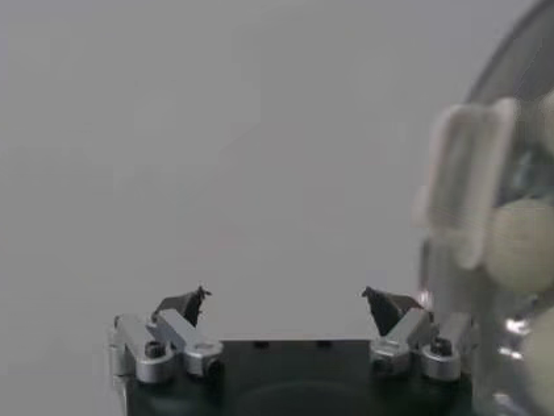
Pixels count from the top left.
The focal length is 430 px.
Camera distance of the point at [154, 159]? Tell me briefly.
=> Roughly 58.4 centimeters.
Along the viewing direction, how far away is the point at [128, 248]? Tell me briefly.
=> Looks like 57.5 centimeters.
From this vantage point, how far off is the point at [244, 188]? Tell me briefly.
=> 58.7 centimeters from the camera.
